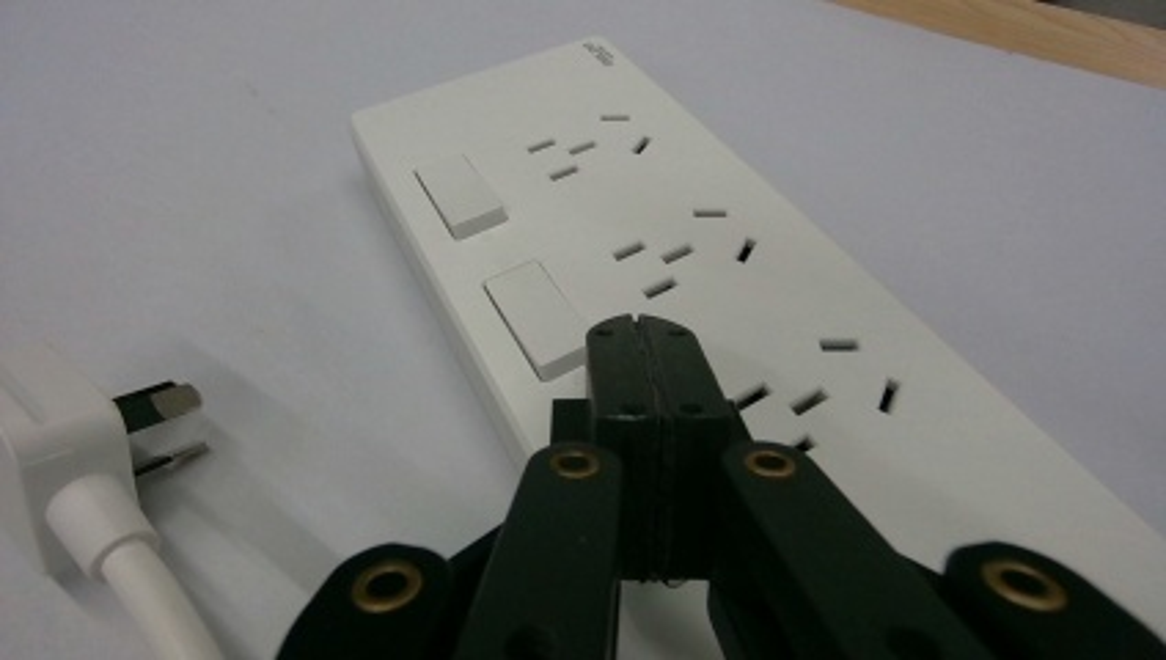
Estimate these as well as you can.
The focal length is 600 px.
Operator: How far apart are the rocker switch seen at (x=543, y=323) and the power strip seen at (x=688, y=262) in real space, point to point in centimetres?
Robot: ~3.6 centimetres
Operator: I'd like to know the width of the rocker switch. Measure in centimetres.
Robot: ~1.3 centimetres
Operator: Estimate how far from the lens the plug is. Measure in centimetres.
Robot: ~10.4 centimetres
